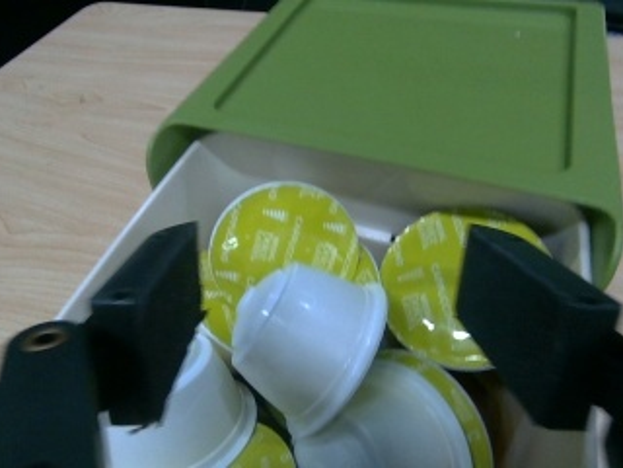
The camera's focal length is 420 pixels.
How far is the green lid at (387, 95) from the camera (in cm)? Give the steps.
True size ≈ 13.7 cm
Opposite edges: (226, 58), (616, 149)
Size in the image = √((616 − 226)² + (149 − 58)²) = 400 px
Distance from the camera = focal length × true size ÷ size in the image = 420 × 13.7 ÷ 400 = 14.4 cm
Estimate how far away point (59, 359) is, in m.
0.060
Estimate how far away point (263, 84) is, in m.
0.163
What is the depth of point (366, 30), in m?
0.183
